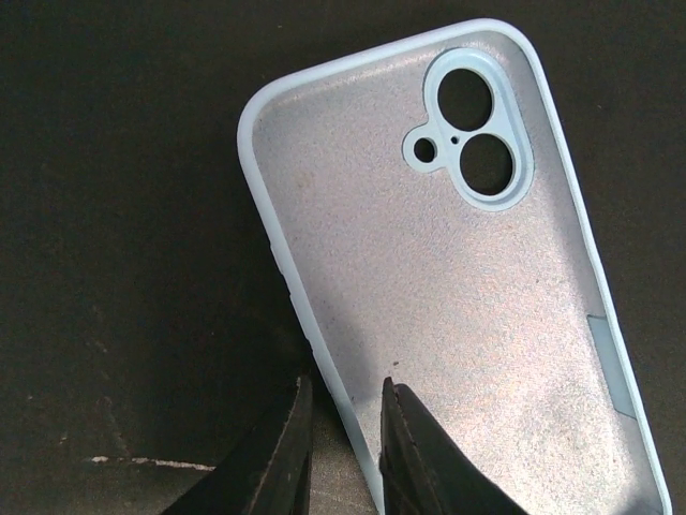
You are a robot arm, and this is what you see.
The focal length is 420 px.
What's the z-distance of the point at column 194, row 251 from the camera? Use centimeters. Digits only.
9.6
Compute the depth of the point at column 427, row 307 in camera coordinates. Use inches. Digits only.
4.2
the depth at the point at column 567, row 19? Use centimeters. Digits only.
11.5
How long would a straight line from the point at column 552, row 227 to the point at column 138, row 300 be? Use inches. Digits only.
4.2
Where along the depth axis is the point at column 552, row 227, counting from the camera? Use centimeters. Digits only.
11.3
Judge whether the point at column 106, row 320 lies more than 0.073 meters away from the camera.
Yes
